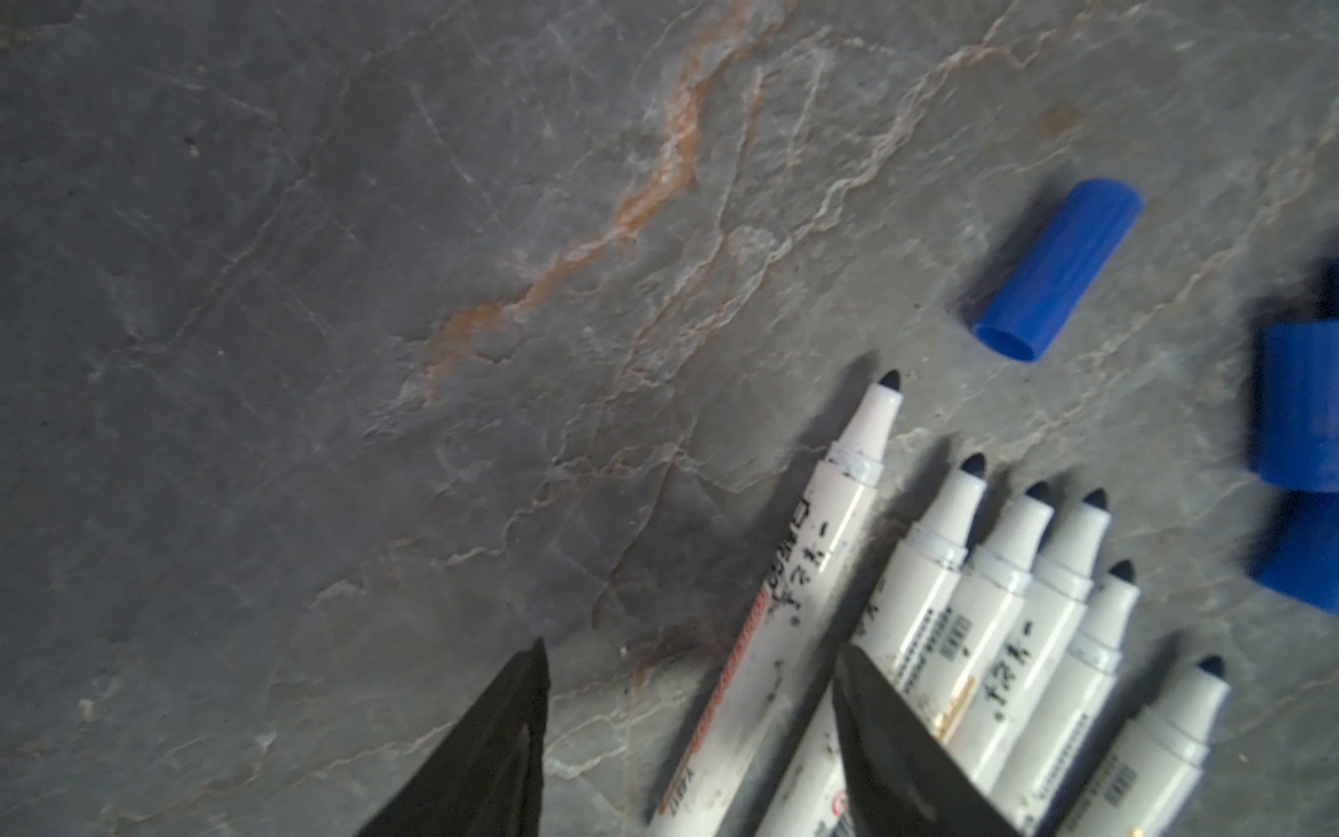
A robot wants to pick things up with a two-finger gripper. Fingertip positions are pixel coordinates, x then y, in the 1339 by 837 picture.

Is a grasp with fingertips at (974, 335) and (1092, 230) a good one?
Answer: No

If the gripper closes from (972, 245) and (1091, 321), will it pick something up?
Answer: Yes

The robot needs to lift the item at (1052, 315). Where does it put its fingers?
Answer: [[977, 223], [1099, 324]]

